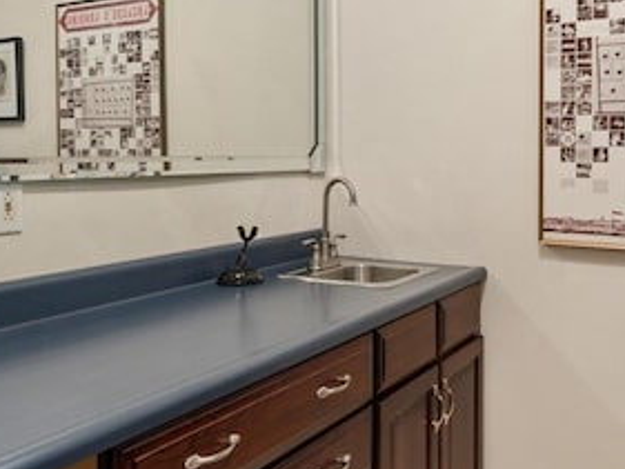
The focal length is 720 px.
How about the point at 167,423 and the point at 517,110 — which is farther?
the point at 517,110

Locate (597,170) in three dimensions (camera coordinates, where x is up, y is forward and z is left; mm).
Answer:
(191, 2046, -836)

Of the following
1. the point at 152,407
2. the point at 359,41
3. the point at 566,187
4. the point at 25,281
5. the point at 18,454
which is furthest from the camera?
the point at 359,41

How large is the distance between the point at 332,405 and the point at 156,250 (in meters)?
0.69

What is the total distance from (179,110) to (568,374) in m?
1.40

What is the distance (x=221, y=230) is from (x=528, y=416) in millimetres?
1115

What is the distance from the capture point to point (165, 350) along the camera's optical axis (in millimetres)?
1393

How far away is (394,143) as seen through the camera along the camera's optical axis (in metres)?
2.44

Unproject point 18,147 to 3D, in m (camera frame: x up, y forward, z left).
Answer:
(0.20, 1.63, 0.65)

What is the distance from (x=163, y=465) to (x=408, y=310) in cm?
84

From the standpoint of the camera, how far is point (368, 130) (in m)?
2.50

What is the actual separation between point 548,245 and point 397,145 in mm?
610

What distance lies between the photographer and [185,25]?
2.06 metres

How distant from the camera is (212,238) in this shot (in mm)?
2151

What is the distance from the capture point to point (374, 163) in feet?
8.19

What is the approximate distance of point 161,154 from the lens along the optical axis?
199cm

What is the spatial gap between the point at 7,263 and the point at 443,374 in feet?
3.84

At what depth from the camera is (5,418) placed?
3.45 ft

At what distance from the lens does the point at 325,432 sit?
1.55m

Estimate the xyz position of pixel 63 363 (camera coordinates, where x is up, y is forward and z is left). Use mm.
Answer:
(-222, 1325, 434)

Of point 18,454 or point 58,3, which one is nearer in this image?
point 18,454

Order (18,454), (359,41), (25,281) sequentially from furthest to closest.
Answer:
(359,41) → (25,281) → (18,454)

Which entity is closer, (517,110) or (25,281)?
(25,281)
